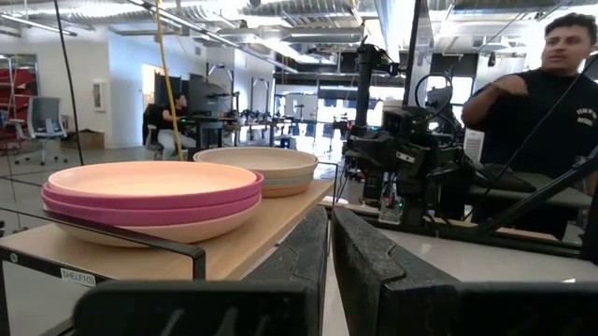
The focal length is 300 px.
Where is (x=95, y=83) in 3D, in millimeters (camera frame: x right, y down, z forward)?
(-3372, -1434, 4910)

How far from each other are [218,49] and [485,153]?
437.3 cm

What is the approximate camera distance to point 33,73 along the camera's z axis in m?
4.646

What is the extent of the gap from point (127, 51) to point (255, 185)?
5899 mm

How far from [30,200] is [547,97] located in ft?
12.870

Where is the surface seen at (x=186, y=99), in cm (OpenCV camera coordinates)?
(-150.5, -93.7, 394.7)

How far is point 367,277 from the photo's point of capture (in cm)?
6.7

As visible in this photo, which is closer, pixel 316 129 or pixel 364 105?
pixel 364 105

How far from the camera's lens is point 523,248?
66.1 cm

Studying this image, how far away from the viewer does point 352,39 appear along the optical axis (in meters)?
4.594

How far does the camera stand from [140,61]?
16.806ft

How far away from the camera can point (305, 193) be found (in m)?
0.462

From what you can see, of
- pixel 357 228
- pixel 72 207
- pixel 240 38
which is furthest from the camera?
pixel 240 38

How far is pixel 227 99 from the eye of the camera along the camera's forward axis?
4.342 meters

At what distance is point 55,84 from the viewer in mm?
4728

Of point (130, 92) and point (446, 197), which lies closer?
point (446, 197)

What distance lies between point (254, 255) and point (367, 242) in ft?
0.664
